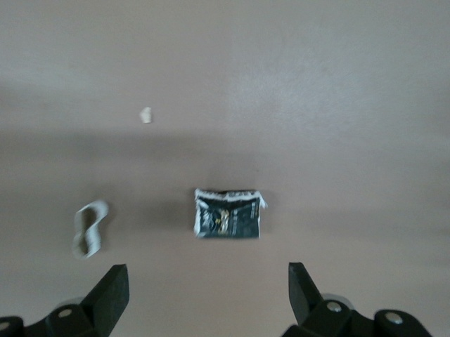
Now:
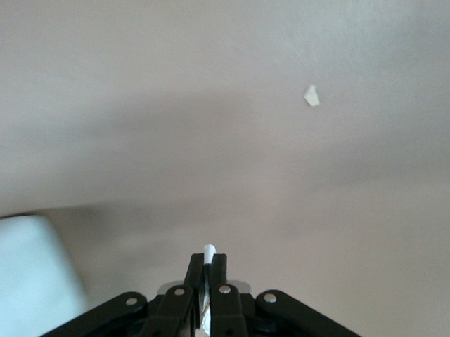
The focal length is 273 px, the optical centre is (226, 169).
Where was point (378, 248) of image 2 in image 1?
[186, 262]
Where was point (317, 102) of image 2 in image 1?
[149, 121]
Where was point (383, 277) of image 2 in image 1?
[188, 292]
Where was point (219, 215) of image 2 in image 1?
[54, 194]
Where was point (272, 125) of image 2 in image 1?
[109, 129]
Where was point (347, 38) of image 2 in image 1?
[175, 79]
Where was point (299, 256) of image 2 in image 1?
[117, 251]
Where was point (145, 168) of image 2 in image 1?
[1, 135]
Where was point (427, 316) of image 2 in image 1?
out of view
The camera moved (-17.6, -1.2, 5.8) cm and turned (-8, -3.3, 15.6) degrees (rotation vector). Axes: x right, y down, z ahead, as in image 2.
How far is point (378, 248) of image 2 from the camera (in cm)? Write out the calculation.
Match in image 1: (186, 262)
Lens distortion: small
With the camera's turn undone = (186, 262) rotated by (8, 3.3, -15.6) degrees = (223, 226)
Parallax in x = 223 - 378 = -155 px
Pixels from centre = 223 - 226 = -3 px
Depth = (focal length * move right - pixels from centre * move ahead) / parallax = (273 * (-17.6) - (-3) * 5.8) / (-155) = (-4804.8 - (-17.4)) / (-155) = -4787.4 / (-155) = 30.9 cm
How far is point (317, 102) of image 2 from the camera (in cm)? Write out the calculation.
Match in image 1: (149, 121)
Lens distortion: small
With the camera's turn undone = (149, 121) rotated by (8, 3.3, -15.6) degrees = (148, 103)
Parallax in x = 148 - 317 = -169 px
Pixels from centre = 148 - 226 = -78 px
Depth = (focal length * move right - pixels from centre * move ahead) / parallax = (273 * (-17.6) - (-78) * 5.8) / (-169) = (-4804.8 - (-452.4)) / (-169) = -4352.4 / (-169) = 25.8 cm
